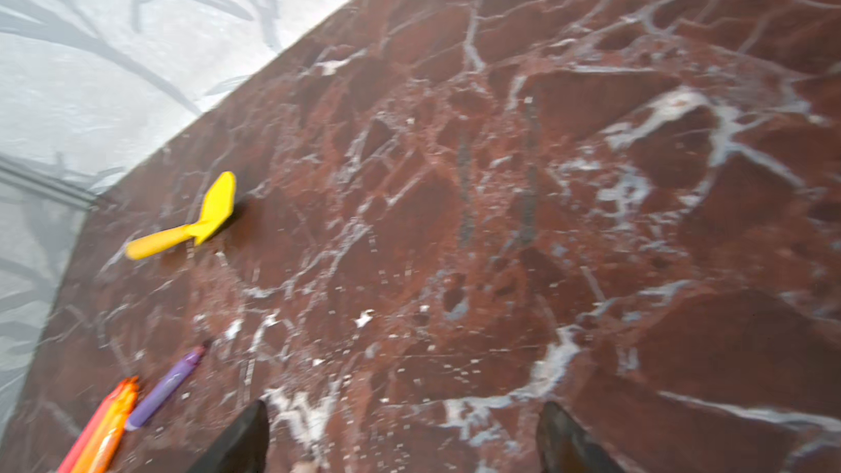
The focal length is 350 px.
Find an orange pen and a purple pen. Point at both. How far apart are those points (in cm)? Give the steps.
Orange pen: pixel (82, 465), depth ~ 36.9 cm
Purple pen: pixel (182, 368), depth ~ 34.2 cm
Offset in the image plane ~ 16.4 cm
Depth offset = 36.9 - 34.2 = 2.7 cm
Straight-line distance = sqrt(offset in the image plane**2 + depth offset**2) = sqrt(16.4**2 + 2.7**2) = 16.6 cm
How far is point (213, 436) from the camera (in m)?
0.302
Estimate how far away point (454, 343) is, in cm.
22.0
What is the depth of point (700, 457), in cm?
14.7
